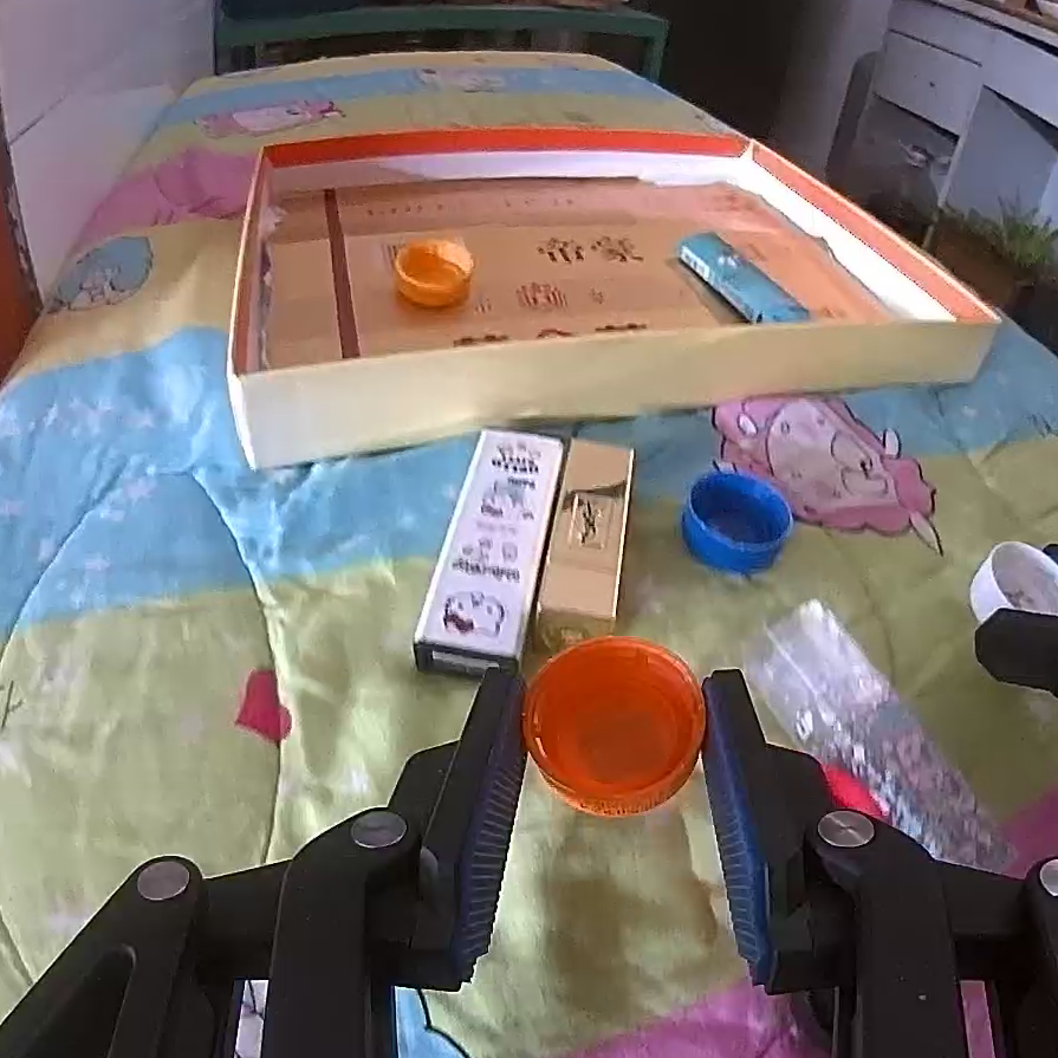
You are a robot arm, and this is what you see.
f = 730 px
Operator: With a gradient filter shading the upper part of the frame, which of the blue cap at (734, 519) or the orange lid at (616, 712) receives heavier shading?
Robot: the blue cap
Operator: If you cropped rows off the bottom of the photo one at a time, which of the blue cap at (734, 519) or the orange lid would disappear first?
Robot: the orange lid
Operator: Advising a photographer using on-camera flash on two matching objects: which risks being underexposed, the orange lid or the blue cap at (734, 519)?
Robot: the blue cap
